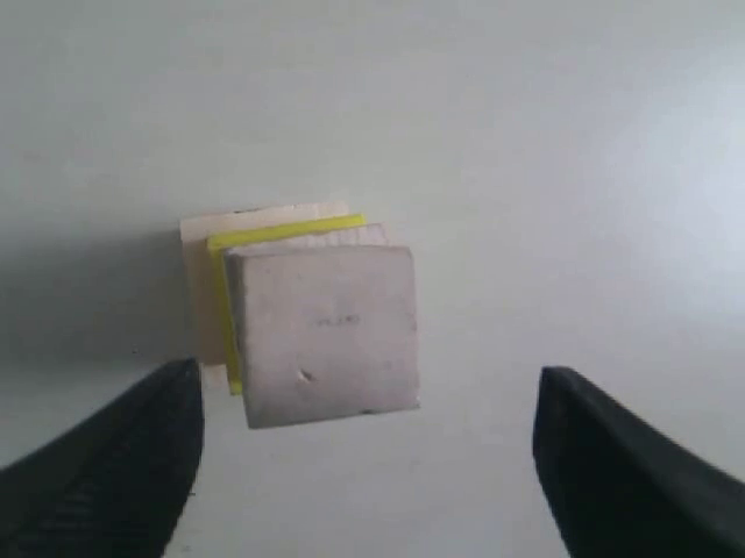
* **the big cube at column 201, row 291 side-to-side offset:** 79 millimetres to the left.
* **the top cube at column 326, row 335 side-to-side offset:** 12 millimetres to the left.
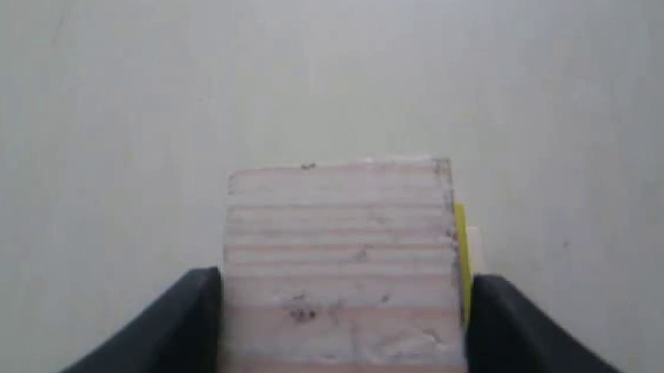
* **the larger small wood cube at column 342, row 281 side-to-side offset:** 2 millimetres to the left.
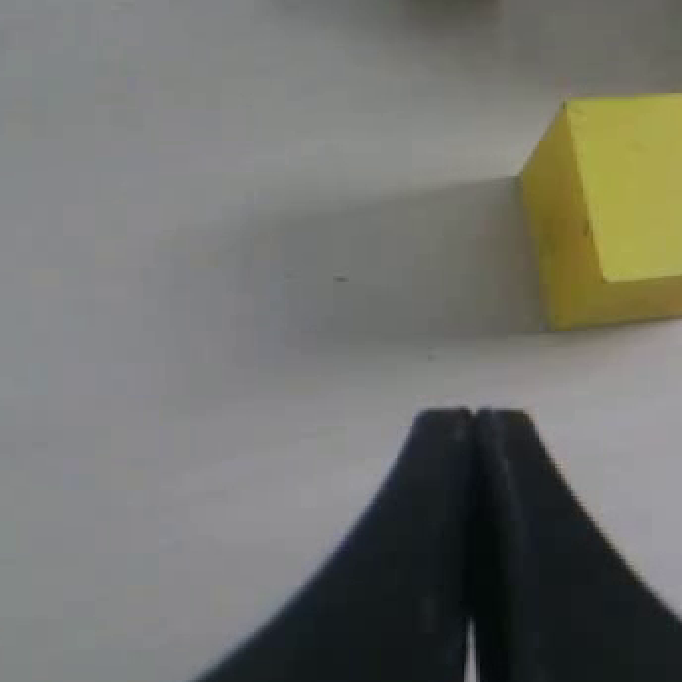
* **the yellow cube side-to-side offset:** 53 millimetres to the right.
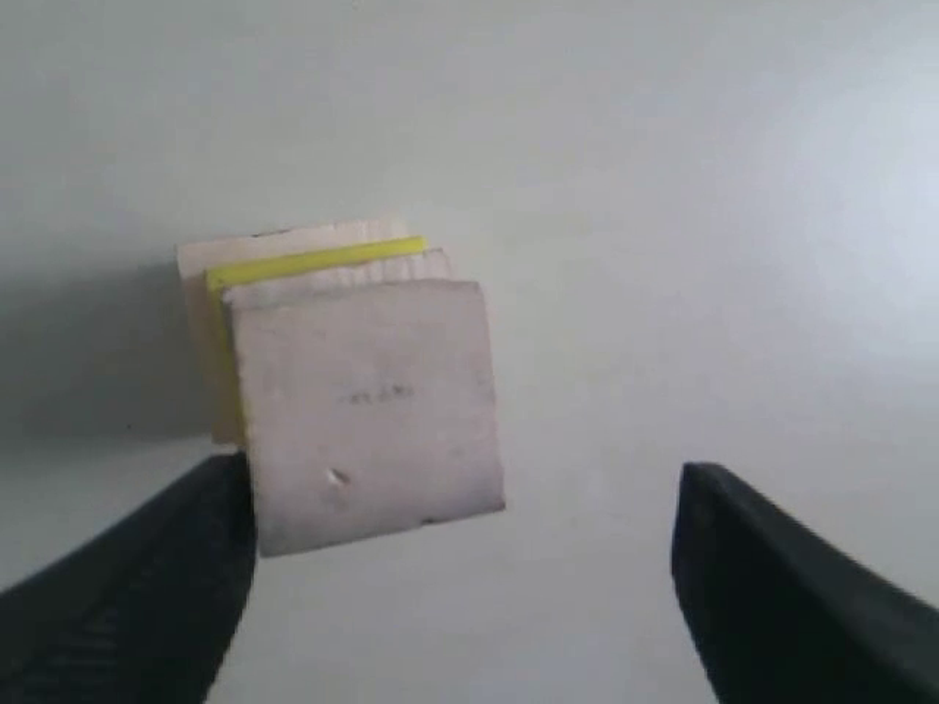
* **the top cube at column 370, row 412 side-to-side offset:** 17 millimetres to the left.
